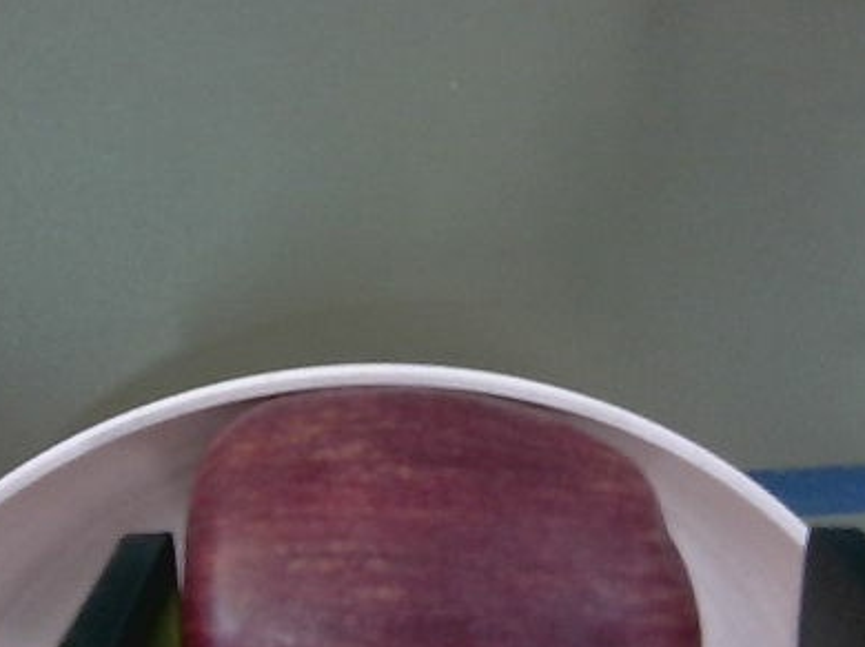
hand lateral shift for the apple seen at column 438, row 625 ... left 0.8 cm
